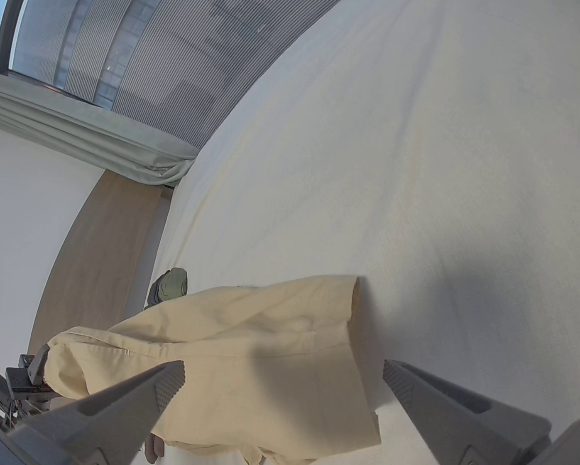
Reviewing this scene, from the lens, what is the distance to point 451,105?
6.19 inches

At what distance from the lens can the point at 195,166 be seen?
3.474 feet

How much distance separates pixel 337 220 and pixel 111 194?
52.44 inches

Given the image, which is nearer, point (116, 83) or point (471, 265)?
point (471, 265)

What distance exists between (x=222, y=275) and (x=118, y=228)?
38.90 inches

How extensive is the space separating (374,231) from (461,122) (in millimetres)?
125

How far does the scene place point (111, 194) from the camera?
0.995m

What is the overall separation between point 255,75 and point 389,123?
113.7 centimetres

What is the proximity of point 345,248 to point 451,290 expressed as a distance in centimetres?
9.7

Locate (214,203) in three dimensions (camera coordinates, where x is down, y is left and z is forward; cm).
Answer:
(-7.6, 19.3, 53.2)

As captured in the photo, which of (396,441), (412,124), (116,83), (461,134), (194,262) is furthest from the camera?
(116,83)

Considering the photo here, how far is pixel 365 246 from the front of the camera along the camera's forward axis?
17.8 cm

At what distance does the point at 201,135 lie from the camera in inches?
47.59

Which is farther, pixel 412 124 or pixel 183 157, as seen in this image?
pixel 183 157

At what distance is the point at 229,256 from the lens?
1.177 feet

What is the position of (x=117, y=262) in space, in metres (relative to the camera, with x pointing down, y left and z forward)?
(0.129, 0.843, 0.866)

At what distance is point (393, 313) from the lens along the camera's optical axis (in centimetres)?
13.9

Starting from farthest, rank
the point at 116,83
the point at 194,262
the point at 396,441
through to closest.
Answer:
the point at 116,83 > the point at 194,262 > the point at 396,441

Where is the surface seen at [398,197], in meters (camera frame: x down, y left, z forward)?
(-0.031, -0.091, 0.171)

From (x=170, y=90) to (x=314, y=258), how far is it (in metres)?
1.314

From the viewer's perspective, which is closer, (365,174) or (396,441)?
(396,441)

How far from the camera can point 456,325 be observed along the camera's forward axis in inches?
4.17

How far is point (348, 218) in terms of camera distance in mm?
203
